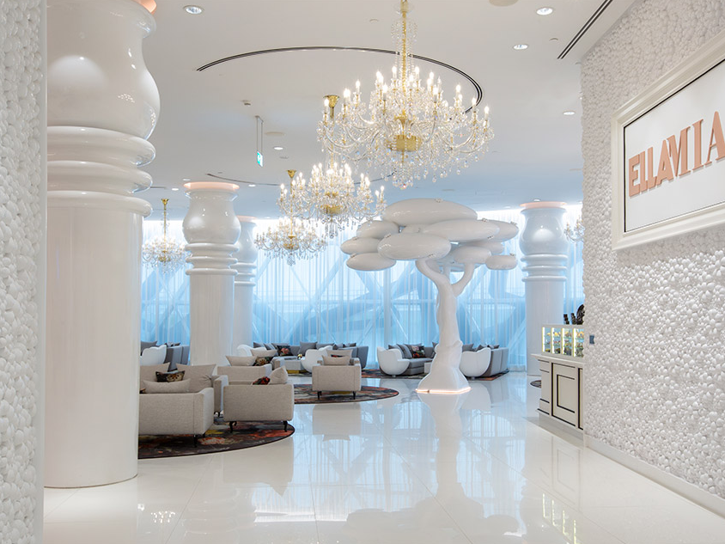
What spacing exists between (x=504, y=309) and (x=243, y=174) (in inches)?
332

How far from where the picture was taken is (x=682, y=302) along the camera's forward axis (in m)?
5.28

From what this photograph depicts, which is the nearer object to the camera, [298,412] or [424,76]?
[424,76]

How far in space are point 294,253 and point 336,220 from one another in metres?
5.17

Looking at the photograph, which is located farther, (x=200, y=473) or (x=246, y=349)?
(x=246, y=349)

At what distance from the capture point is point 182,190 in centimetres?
1519

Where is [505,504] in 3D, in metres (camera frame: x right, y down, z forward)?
(1.02, 1.67, 4.98)

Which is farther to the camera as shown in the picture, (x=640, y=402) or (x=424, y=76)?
(x=424, y=76)

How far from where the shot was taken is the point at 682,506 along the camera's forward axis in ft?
16.1

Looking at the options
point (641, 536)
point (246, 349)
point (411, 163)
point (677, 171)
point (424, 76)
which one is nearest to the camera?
point (641, 536)

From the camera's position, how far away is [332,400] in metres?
11.2

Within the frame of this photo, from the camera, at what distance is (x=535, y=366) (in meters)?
16.0

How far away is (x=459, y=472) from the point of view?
237 inches

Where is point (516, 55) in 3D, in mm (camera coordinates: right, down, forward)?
(1609, -2259, 7252)

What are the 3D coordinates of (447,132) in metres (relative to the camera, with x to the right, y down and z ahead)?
(0.77, -1.25, 6.27)

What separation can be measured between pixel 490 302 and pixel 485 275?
2.37 ft

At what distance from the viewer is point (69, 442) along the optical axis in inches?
222

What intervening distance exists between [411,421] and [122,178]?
4880mm

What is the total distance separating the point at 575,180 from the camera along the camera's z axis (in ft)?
45.5

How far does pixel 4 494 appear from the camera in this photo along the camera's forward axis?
291 centimetres

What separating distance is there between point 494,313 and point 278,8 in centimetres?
1350

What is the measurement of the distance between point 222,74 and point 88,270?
3142 mm

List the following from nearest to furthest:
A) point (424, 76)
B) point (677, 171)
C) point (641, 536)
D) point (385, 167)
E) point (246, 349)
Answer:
point (641, 536) → point (677, 171) → point (424, 76) → point (385, 167) → point (246, 349)
